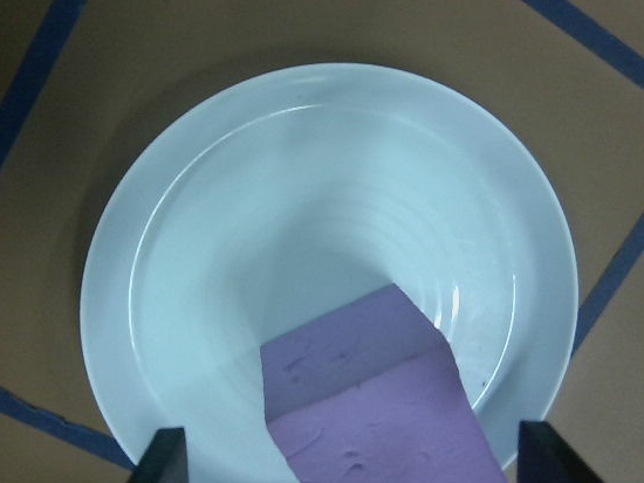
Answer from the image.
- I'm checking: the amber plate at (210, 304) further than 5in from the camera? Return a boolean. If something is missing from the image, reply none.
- none
